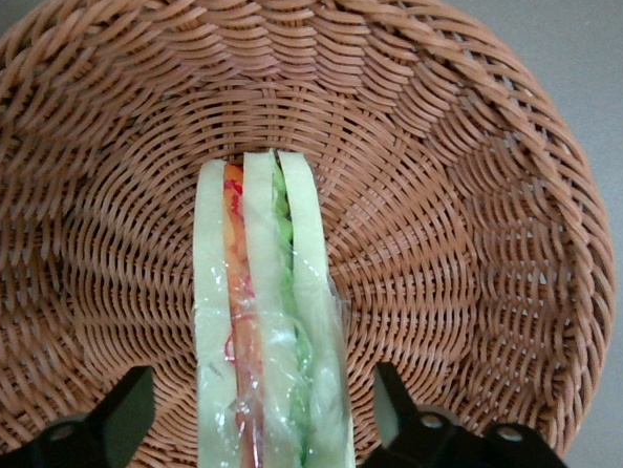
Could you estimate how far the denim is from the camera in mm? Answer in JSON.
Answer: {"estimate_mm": null}
How far away from the viewer does the sandwich sit in mm? Answer in JSON.
Answer: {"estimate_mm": 136}
